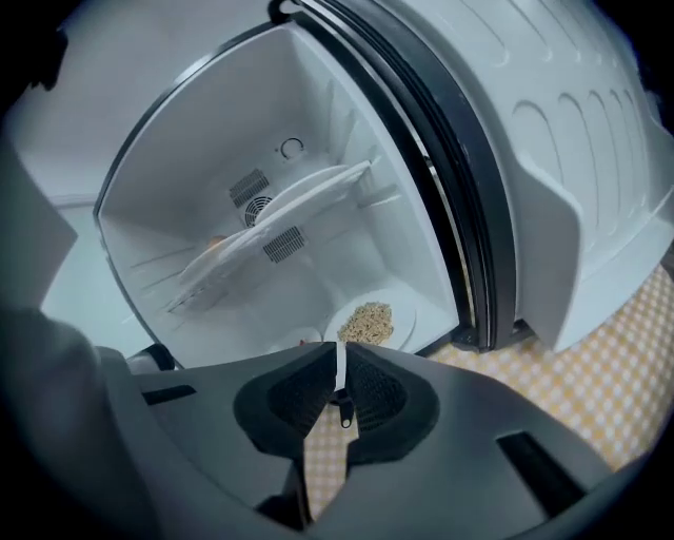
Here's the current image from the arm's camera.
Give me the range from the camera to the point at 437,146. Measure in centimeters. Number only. 7.7
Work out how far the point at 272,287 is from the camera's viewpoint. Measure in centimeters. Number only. 35.3
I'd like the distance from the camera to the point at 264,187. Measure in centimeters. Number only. 29.2
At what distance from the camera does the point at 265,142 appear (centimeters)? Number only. 26.1
